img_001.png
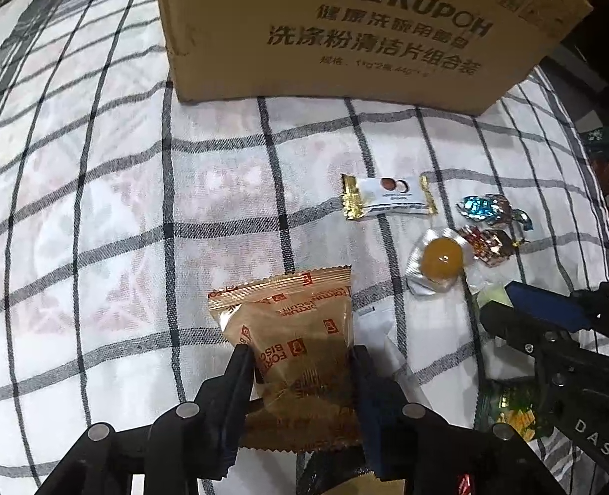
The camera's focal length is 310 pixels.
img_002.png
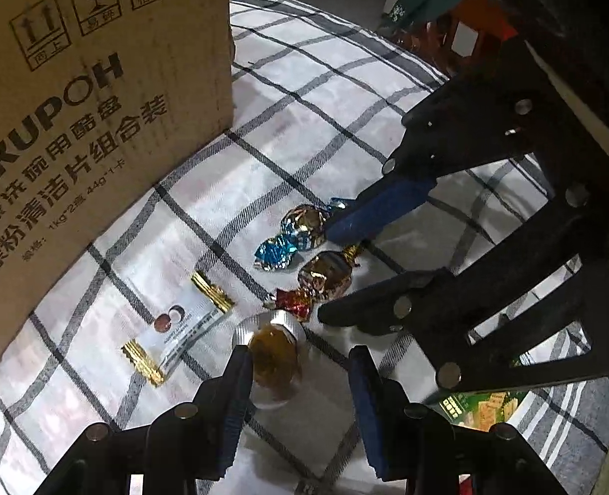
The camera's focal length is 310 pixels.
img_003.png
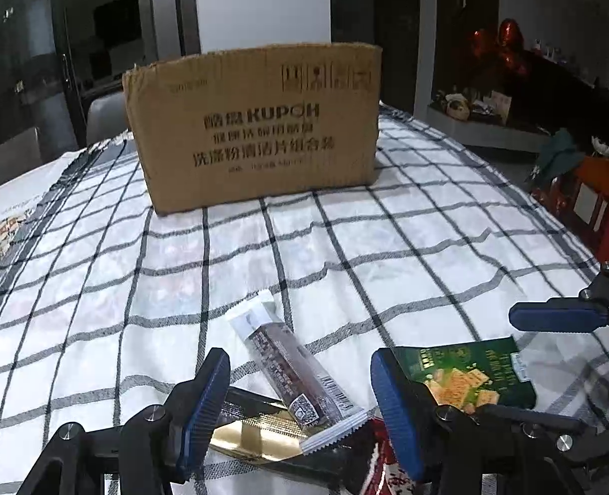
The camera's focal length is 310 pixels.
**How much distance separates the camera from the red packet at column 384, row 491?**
From the lens, the red packet at column 384, row 491 is about 94 millimeters away.

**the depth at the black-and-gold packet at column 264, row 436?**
The depth at the black-and-gold packet at column 264, row 436 is 121 millimeters.

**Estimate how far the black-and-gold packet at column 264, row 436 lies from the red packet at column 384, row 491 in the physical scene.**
Taking depth into account, the red packet at column 384, row 491 and the black-and-gold packet at column 264, row 436 are 60 millimeters apart.

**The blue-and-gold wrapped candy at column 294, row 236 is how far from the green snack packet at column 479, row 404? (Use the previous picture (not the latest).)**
The straight-line distance between the green snack packet at column 479, row 404 and the blue-and-gold wrapped candy at column 294, row 236 is 135 millimeters.

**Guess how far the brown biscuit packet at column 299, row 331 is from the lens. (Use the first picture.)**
The depth at the brown biscuit packet at column 299, row 331 is 116 millimeters.

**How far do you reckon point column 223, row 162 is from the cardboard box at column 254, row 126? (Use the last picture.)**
The estimated distance from the cardboard box at column 254, row 126 to point column 223, row 162 is 45 millimeters.

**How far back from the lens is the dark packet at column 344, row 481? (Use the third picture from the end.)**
The dark packet at column 344, row 481 sits 118 millimeters from the camera.

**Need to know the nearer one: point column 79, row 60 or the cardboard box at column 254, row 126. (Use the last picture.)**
When point column 79, row 60 and the cardboard box at column 254, row 126 are compared by distance to the camera, the closer is the cardboard box at column 254, row 126.

